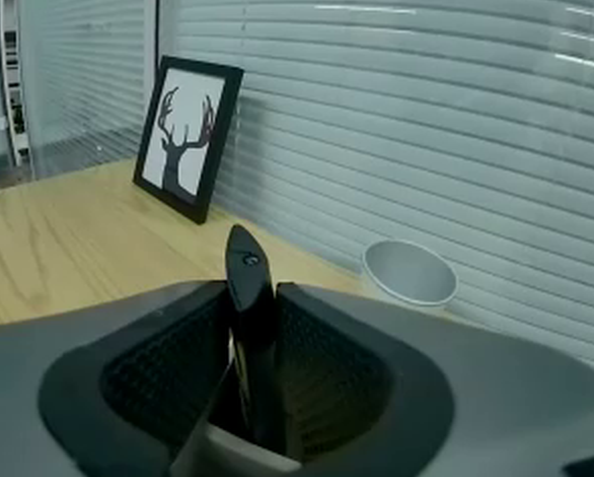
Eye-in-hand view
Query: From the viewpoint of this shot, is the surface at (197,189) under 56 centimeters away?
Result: yep
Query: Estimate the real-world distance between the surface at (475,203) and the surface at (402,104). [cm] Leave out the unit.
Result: 12.5
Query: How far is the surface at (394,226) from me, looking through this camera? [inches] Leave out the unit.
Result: 14.0
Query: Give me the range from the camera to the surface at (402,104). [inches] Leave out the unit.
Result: 11.2
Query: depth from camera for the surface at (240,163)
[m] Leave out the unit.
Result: 0.429
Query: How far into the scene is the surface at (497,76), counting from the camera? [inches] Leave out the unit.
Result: 9.0
